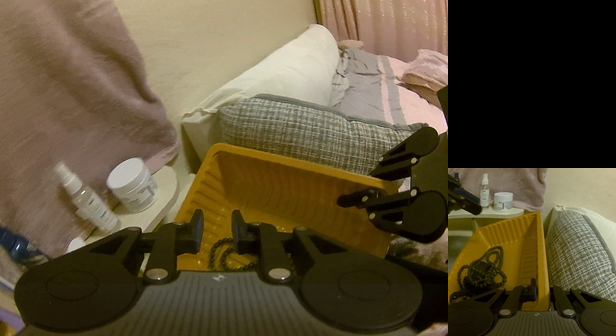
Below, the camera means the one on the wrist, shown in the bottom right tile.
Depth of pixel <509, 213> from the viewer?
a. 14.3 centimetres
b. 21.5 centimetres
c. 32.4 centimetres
c
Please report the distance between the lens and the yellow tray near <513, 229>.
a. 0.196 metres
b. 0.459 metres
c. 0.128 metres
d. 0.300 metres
d
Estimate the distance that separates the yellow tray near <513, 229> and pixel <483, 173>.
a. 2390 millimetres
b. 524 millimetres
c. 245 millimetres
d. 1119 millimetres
c
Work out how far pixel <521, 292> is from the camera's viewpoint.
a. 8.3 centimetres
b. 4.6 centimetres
a
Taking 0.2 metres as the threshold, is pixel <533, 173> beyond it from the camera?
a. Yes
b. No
a
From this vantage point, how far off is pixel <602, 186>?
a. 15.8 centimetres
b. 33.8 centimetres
b
